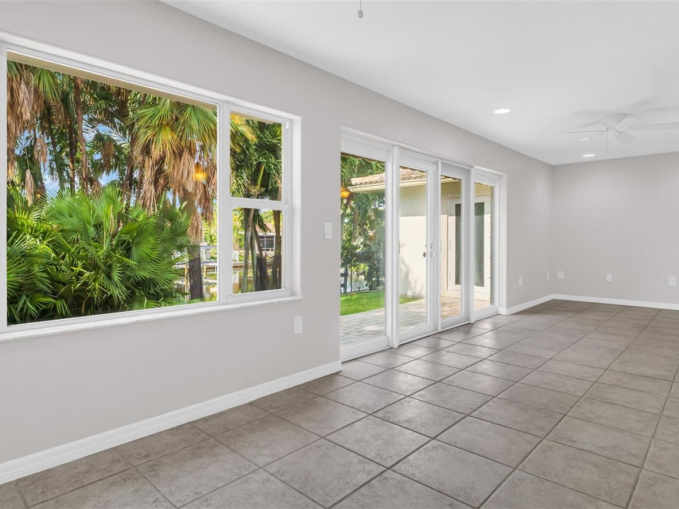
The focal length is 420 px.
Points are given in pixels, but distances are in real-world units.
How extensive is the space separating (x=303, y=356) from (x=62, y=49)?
2550mm

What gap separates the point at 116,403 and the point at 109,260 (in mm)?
824

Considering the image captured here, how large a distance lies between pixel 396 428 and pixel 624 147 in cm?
622

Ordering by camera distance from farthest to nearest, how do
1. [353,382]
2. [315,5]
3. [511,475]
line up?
[353,382] → [315,5] → [511,475]

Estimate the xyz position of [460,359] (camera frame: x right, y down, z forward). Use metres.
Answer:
(1.14, 1.00, 4.13)

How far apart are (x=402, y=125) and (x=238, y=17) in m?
2.17

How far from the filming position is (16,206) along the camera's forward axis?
6.75ft

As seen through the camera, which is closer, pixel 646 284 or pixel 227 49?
pixel 227 49

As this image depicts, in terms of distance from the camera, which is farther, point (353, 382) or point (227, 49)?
point (353, 382)

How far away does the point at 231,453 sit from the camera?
7.32ft

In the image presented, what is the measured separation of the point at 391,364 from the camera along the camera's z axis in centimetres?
391

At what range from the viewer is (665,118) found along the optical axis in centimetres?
514

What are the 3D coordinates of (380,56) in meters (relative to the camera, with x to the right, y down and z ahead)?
(0.31, -1.51, 3.26)

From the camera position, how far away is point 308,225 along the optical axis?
3.38m

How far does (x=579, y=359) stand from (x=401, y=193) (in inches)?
92.6

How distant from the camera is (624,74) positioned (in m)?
3.75

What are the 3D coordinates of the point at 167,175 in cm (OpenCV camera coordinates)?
(-114, -52, 270)

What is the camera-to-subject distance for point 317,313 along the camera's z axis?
3484 mm

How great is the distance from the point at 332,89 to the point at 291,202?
3.44 ft

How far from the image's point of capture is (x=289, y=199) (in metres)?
3.34

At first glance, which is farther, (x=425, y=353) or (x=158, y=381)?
(x=425, y=353)

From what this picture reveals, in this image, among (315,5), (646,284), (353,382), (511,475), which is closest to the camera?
(511,475)

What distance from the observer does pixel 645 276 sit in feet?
24.1
